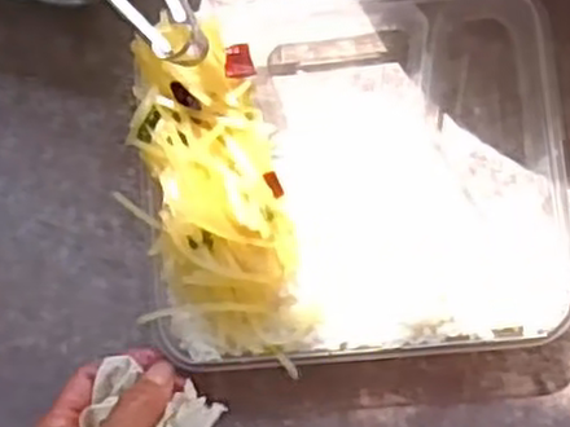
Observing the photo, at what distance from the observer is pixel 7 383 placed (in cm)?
50.2

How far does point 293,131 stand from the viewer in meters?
0.49

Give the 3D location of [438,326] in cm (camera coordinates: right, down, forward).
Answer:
(7.5, 5.5, 44.9)

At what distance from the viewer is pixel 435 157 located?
1.546 ft

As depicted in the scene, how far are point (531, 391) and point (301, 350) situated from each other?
0.394ft

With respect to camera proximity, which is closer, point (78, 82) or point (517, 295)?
point (517, 295)

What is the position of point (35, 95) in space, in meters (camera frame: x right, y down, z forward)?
(-0.139, -0.066, 0.511)

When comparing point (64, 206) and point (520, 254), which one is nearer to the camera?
point (520, 254)

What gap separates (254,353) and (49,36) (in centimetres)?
20.8

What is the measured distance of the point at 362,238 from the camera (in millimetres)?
468

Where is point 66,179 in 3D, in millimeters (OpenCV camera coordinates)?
(-120, -19, 507)

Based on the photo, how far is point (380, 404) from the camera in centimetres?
48.1

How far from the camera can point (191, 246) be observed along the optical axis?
1.477 ft

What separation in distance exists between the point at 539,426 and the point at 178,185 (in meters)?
0.22

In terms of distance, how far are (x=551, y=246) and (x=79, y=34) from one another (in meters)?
0.27

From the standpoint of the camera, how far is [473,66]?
47.8 cm

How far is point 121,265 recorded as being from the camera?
499mm

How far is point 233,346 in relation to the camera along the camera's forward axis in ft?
1.50

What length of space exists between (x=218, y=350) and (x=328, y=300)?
60 millimetres

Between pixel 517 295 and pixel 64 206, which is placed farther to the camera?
pixel 64 206

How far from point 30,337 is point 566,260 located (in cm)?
28.4
